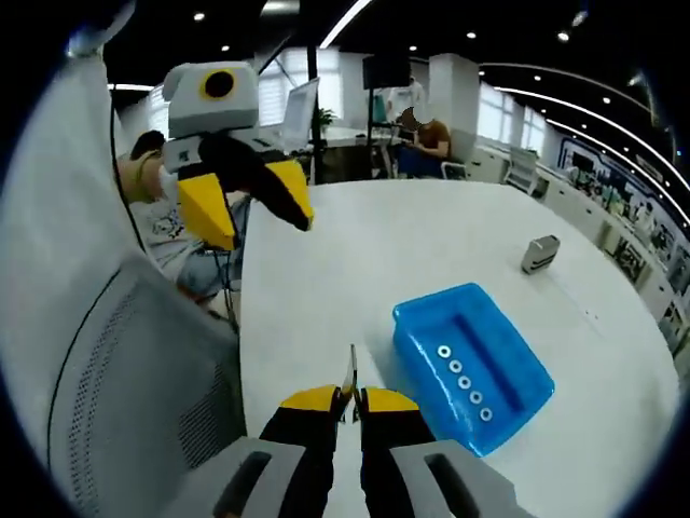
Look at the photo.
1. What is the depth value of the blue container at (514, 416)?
Approximately 159 millimeters
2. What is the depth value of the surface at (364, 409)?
Approximately 82 millimeters
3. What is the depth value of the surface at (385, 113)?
Approximately 1395 millimeters
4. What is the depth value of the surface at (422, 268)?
Approximately 355 millimeters
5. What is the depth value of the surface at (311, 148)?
Approximately 639 millimeters
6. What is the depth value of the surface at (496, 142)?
Approximately 3658 millimeters
